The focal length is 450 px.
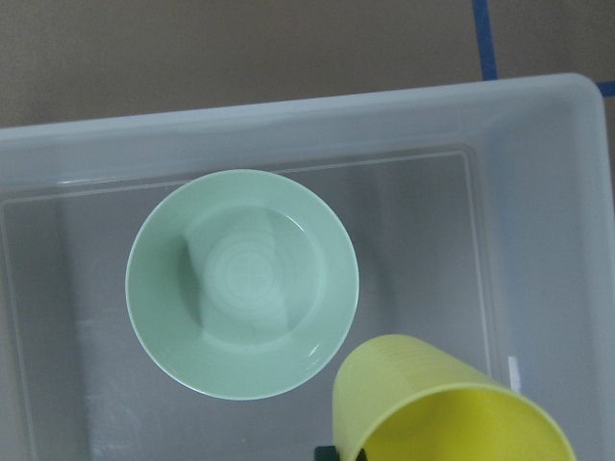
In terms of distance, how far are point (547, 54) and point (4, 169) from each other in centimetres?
32.6

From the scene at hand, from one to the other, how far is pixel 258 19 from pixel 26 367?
250 mm

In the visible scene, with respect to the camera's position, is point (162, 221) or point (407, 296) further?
point (407, 296)

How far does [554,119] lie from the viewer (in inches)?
8.34

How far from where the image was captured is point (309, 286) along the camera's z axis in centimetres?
27.2

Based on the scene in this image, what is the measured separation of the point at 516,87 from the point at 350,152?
0.356 feet

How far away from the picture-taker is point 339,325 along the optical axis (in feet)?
0.799

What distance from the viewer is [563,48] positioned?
0.943ft

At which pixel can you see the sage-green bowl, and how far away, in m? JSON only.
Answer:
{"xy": [242, 282], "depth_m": 0.270}

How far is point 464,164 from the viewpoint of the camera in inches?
11.09

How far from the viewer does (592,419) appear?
0.212 meters

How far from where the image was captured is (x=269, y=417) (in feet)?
0.896

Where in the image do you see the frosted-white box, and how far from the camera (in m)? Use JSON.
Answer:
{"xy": [289, 109], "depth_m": 0.176}

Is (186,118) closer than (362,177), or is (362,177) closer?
(186,118)

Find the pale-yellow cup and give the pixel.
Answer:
(442, 408)

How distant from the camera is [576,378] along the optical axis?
222 millimetres

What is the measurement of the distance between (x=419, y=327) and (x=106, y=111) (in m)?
0.231

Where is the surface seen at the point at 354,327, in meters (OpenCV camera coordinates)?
(0.029, 0.059, 0.277)

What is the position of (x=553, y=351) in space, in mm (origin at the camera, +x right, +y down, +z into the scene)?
(133, 64, 241)

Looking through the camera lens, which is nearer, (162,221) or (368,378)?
(368,378)
